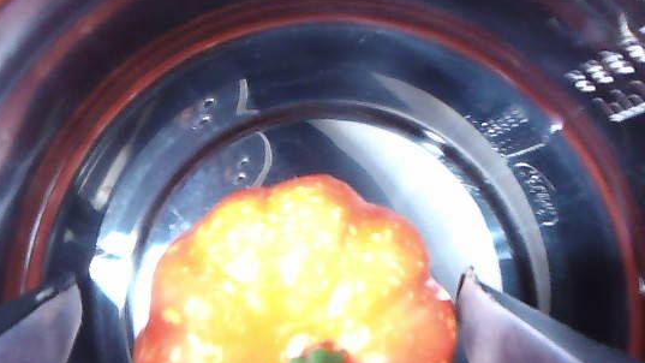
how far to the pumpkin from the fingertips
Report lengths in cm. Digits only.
1.8

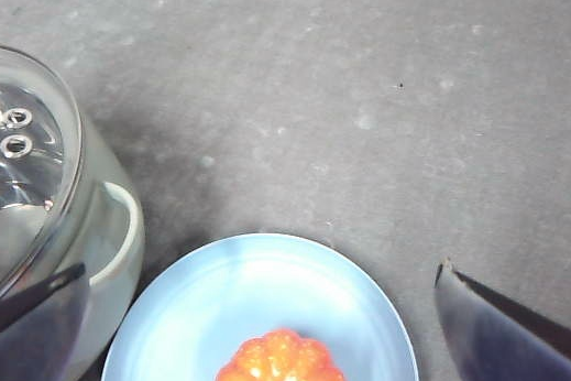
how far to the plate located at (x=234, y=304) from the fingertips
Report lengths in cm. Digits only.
23.7

